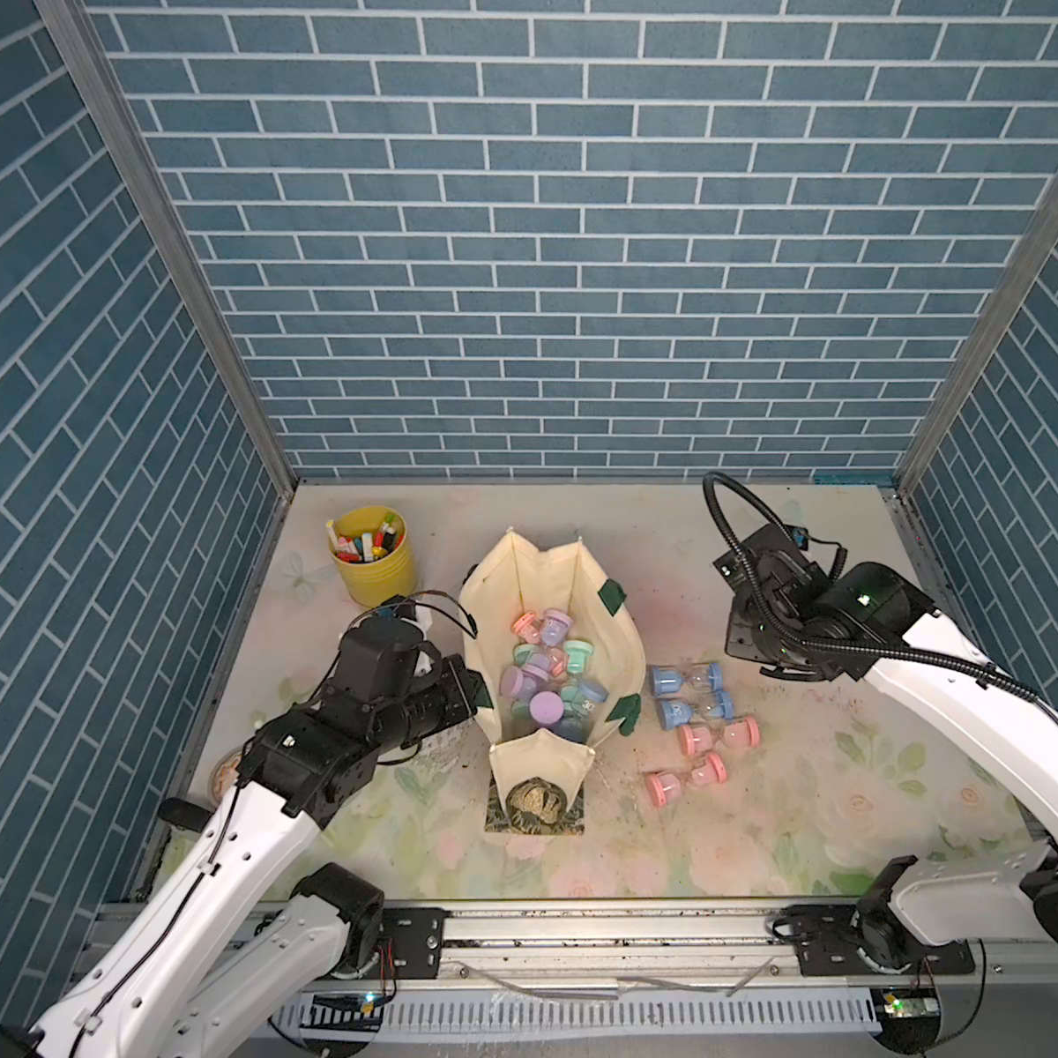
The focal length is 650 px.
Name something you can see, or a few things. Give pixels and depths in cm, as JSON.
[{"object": "pink hourglass", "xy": [524, 625], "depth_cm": 96.1}, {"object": "purple hourglass standing upright", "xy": [546, 707], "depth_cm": 83.7}, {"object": "teal hourglass", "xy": [578, 650], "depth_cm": 91.8}, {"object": "purple hourglass lying far", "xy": [558, 622], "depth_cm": 94.6}, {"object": "purple hourglass", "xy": [514, 681], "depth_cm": 87.4}, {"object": "pink hourglass", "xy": [741, 730], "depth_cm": 89.5}]
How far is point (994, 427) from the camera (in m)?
1.028
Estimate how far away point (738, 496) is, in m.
0.654
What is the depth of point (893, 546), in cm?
116.0
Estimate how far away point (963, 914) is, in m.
0.569
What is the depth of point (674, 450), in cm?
122.2
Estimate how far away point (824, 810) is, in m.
0.857
